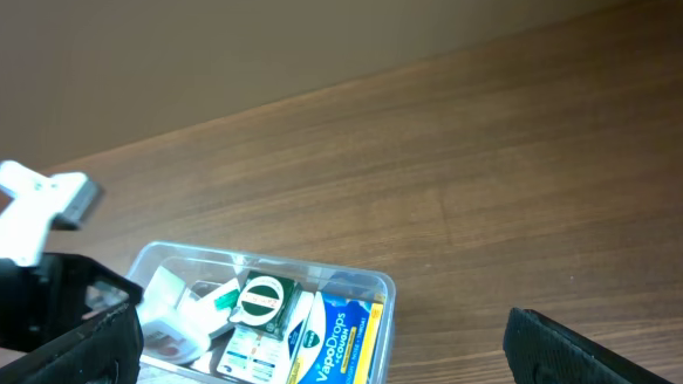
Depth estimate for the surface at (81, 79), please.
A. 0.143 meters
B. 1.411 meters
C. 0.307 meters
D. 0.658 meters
D.
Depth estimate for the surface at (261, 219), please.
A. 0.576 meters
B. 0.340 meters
A.
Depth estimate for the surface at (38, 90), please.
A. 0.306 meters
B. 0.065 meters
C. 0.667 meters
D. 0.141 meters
C.
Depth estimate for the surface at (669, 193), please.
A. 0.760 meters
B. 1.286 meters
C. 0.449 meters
C.
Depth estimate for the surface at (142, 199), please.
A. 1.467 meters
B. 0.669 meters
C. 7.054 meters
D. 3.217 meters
B.
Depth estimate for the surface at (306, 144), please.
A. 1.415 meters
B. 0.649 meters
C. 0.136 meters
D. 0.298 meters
B.
